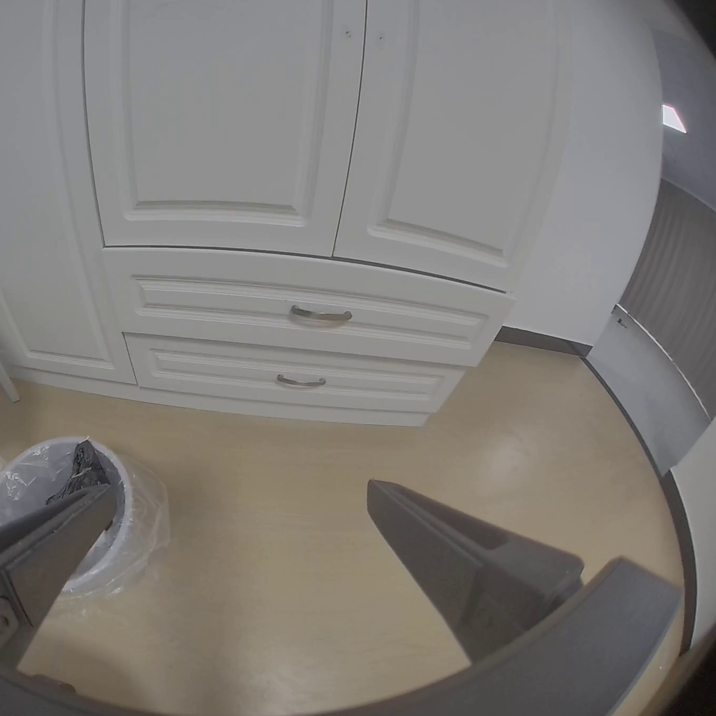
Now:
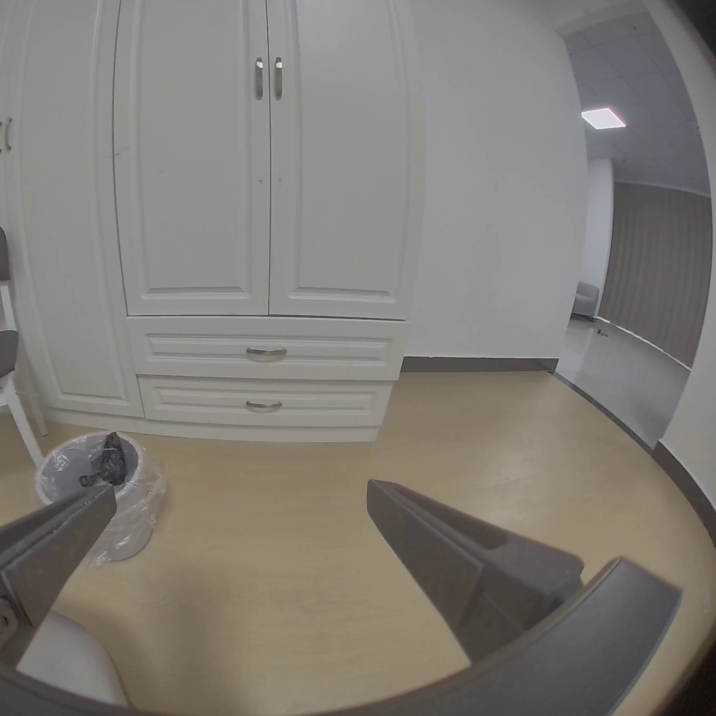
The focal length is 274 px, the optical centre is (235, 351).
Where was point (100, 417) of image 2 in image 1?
[80, 380]
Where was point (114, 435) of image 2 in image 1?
[86, 443]
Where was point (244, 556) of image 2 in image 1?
[268, 588]
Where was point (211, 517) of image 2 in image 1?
[226, 531]
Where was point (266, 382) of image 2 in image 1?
[310, 353]
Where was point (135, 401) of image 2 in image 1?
[122, 365]
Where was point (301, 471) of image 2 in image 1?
[338, 465]
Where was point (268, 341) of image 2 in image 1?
[326, 298]
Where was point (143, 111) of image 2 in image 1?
out of view
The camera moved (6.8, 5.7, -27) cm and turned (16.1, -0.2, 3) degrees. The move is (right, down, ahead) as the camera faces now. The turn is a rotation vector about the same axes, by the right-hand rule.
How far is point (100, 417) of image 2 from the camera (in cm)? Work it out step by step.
Same point in image 1: (80, 380)
Lens distortion: too large to triangulate
Depth by eye ≈ 93.4 cm
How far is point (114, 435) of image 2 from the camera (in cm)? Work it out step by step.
Same point in image 1: (86, 443)
Lens distortion: too large to triangulate
Depth by eye ≈ 58.1 cm
